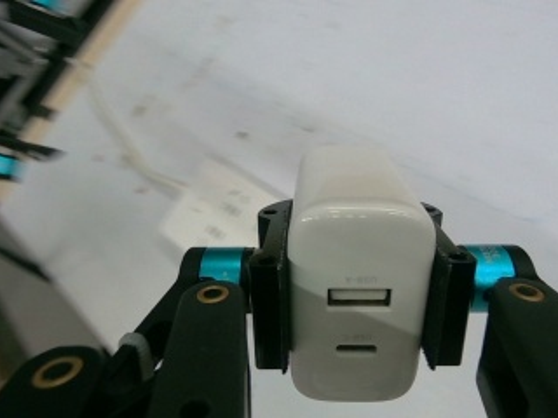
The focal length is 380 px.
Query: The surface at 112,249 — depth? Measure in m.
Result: 0.433 metres
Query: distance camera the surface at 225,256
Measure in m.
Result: 0.088 metres
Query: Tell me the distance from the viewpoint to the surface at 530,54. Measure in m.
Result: 0.303 metres
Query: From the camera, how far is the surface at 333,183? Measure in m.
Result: 0.085 metres
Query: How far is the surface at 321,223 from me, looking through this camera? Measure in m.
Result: 0.076 metres
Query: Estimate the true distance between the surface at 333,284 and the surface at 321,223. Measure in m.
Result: 0.014 metres
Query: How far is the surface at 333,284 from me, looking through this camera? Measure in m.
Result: 0.080 metres
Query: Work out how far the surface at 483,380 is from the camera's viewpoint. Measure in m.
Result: 0.071 metres
